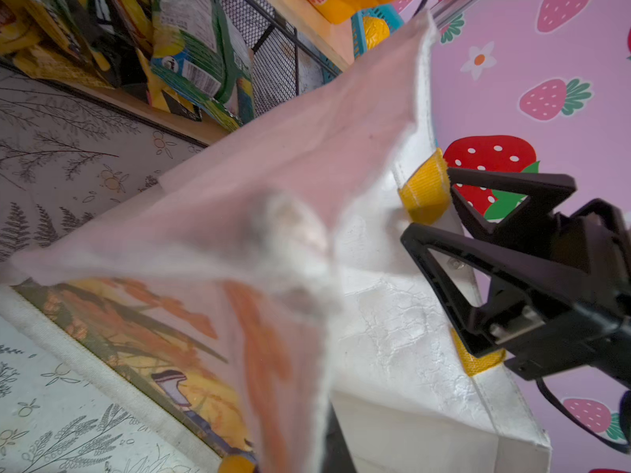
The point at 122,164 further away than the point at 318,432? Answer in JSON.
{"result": true}
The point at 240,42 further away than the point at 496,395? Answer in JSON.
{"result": true}
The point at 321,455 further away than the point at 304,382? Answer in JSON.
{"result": false}
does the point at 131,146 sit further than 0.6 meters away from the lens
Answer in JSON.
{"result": false}
